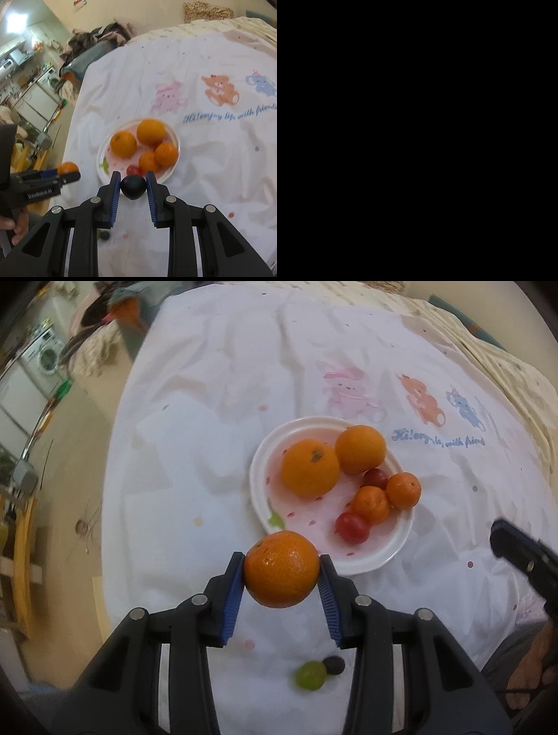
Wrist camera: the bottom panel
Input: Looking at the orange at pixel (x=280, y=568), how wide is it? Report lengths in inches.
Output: Around 1.6in, I'd say.
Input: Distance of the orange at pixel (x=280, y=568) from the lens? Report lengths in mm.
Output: About 97mm from the camera.
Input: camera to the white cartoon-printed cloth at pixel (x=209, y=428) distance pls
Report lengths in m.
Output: Roughly 0.251m.
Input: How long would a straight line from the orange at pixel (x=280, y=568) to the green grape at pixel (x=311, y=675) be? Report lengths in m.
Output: Around 0.142m, point to point.
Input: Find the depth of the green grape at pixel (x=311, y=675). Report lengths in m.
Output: Roughly 0.152m from the viewpoint.
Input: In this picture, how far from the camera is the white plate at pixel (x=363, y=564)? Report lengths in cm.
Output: Depth: 19.7cm.
